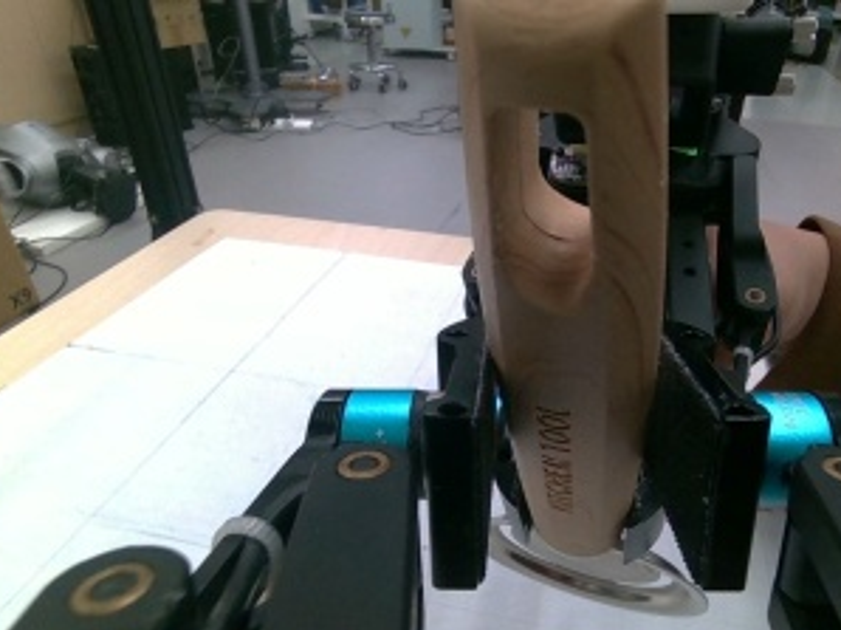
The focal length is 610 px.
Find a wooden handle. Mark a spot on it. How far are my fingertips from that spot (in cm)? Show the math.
Where the fingertips would meet: at (563, 379), depth ≈ 11.4 cm
Wooden handle: at (582, 388), depth ≈ 8.5 cm
Forward = object depth - fingertip depth = 8.5 - 11.4 = -2.9 cm
Right of the fingertips ≈ 0.0 cm
Down from the fingertips ≈ -0.1 cm
Total distance = √(forward² + right² + down²) = √((-2.9)² + 0.0² + (-0.1)²) = 2.9 cm
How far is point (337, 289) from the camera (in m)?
0.524
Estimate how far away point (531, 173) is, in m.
0.080
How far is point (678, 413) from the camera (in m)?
0.083
